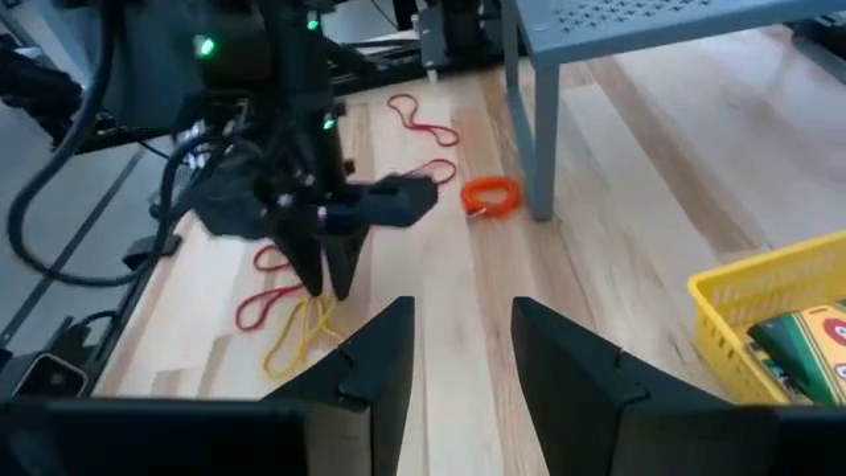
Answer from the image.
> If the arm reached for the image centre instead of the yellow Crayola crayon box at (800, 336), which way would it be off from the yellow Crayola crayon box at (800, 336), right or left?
Left
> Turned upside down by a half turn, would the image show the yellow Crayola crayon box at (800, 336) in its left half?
Yes
